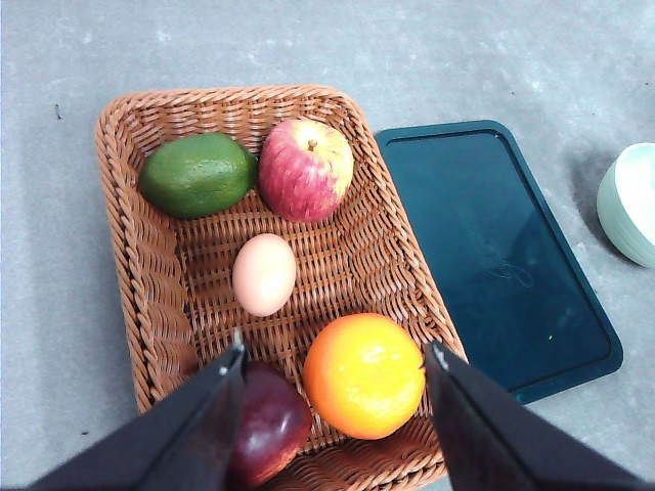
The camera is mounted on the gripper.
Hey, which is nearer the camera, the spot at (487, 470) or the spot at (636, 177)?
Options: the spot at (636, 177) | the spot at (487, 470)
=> the spot at (487, 470)
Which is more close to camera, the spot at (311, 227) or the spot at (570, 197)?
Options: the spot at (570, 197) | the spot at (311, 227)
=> the spot at (311, 227)
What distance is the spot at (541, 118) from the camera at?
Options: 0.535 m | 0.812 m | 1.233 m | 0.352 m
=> 0.535 m
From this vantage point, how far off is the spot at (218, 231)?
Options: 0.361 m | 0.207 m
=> 0.361 m
